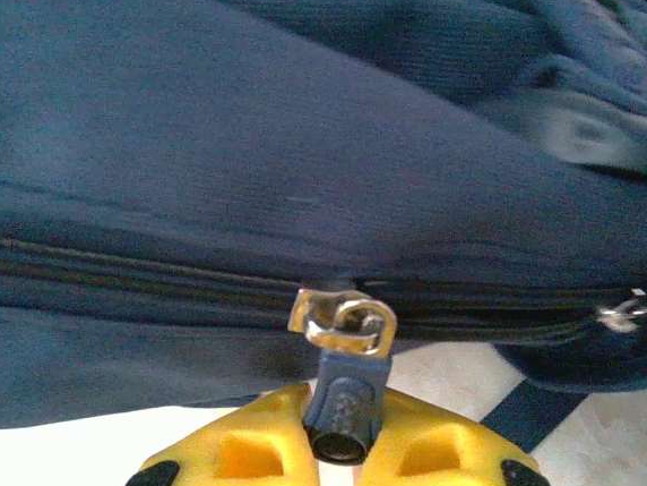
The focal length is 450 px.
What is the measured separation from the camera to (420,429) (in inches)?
2.85

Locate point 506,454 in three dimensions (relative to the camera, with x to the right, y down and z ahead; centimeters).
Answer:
(2.7, 3.1, 6.5)

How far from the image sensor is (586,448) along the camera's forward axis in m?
0.20

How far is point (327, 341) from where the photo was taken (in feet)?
0.25

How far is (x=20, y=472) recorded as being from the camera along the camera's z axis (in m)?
0.27

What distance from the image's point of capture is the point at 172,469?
2.41 inches

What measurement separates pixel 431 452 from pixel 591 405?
0.18 m

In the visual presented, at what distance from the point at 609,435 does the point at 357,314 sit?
0.614 feet

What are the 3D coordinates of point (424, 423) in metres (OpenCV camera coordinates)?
(0.017, 0.030, 0.074)

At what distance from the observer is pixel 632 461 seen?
0.19 meters

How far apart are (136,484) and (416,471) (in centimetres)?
4.1

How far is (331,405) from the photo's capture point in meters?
0.08

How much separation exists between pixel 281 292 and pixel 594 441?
19.1 cm

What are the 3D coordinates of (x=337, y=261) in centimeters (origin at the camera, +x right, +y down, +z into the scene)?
(0.3, 0.3, 8.2)

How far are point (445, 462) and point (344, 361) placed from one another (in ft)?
0.07

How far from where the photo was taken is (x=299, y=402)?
84 mm

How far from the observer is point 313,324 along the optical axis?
7.7cm

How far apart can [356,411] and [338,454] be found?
1.1cm
